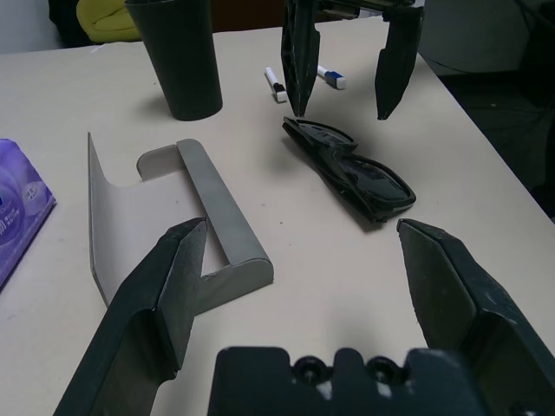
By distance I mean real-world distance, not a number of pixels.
* **the point at <476, 150> / the point at <202, 135> distance:** 25 centimetres.
* **depth of the point at <96, 129>:** 39 centimetres.
* **measured distance the point at <96, 129> to the point at <424, 174>:** 35 centimetres.
* **closer one (the point at <129, 161>, the point at <483, 113>):** The point at <129, 161>.
